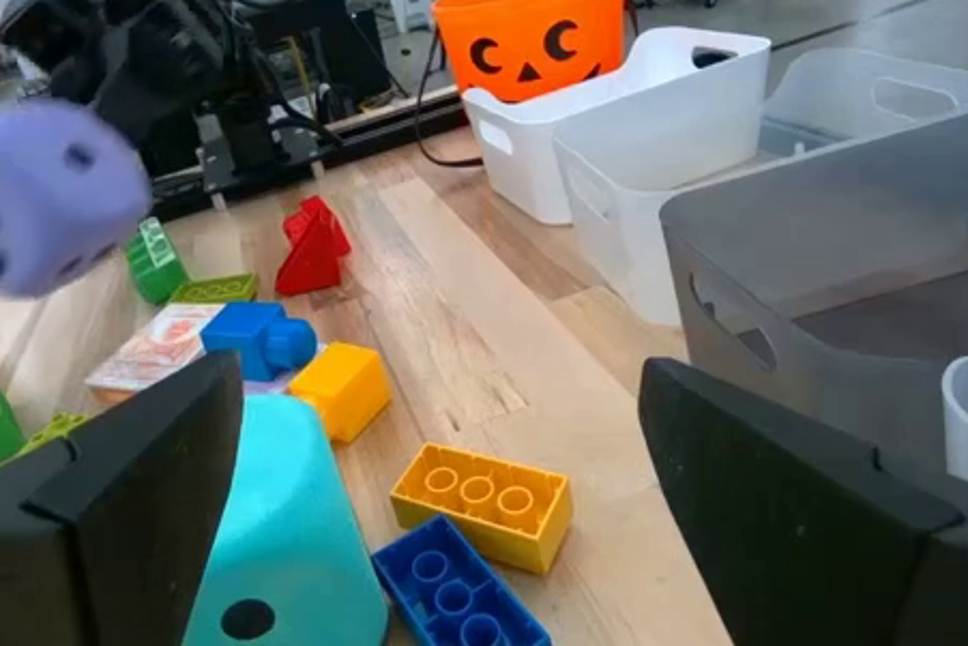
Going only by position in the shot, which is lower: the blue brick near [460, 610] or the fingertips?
In the shot, the blue brick near [460, 610] appears lower than the fingertips.
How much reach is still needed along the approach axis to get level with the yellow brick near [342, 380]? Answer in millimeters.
Roughly 208 millimeters ahead of the tips.
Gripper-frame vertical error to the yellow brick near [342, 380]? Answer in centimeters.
The gripper should go 12 centimeters down.
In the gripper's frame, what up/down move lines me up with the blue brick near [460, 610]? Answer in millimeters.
Go 130 millimeters down.
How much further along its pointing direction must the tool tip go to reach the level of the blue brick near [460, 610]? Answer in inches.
Roughly 3 inches.
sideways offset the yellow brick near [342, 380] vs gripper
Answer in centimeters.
Close to 3 centimeters left.
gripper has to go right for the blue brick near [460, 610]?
yes
